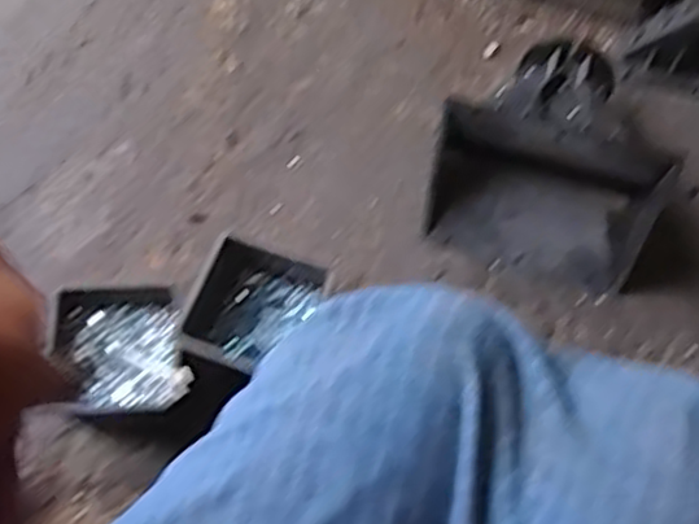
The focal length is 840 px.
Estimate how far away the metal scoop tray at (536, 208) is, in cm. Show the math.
Opposite edges: (434, 155), (672, 201)
True span ≈ 25.9 cm
Span in pixels = √((672 - 434)² + (201 - 155)²) = 242 px
Depth = focal length · true span / span in pixels = 840 · 25.9 / 242 = 89.9 cm
